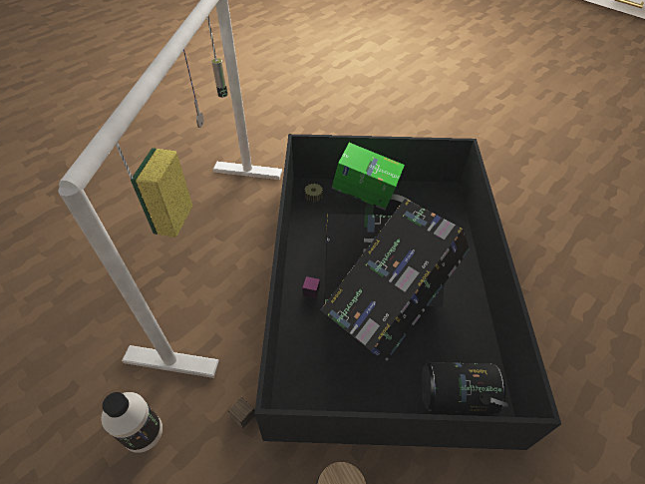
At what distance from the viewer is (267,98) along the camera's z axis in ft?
4.15

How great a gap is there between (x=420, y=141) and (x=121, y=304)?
68.4 cm

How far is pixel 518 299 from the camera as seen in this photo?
0.70 m

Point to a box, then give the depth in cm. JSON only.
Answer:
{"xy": [367, 176], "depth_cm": 86.0}

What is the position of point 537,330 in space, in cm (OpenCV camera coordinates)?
(38.7, 15.9, 79.3)

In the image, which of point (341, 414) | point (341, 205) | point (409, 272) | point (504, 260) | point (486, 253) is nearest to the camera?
point (341, 414)

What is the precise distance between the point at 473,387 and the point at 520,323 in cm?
12.9

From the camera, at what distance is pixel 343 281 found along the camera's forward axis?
67.6cm

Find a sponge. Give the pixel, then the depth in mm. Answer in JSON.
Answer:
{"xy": [162, 192], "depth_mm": 567}

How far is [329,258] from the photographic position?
0.76m

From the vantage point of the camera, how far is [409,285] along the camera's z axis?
2.071ft

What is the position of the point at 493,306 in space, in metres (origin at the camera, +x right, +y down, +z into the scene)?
(0.309, 0.117, 0.797)

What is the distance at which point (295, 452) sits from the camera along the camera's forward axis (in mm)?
652

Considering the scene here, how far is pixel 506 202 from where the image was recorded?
1006mm

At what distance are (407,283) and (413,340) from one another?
0.18 metres

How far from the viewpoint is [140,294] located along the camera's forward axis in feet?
1.92

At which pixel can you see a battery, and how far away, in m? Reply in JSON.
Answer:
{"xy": [219, 78], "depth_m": 0.800}

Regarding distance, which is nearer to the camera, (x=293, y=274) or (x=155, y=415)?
(x=155, y=415)

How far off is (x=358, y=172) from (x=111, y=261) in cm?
49.3

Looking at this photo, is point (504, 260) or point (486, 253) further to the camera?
point (486, 253)
